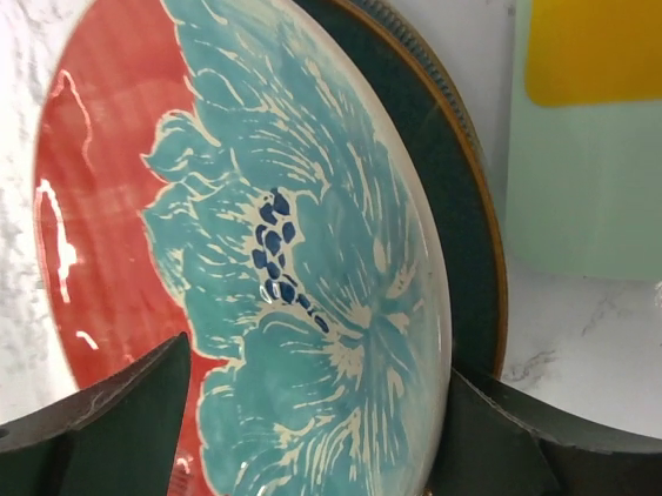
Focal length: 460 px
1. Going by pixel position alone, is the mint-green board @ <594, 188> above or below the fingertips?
above
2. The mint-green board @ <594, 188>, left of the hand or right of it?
right
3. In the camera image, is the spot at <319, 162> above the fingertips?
yes
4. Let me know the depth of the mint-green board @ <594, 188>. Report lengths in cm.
12.8
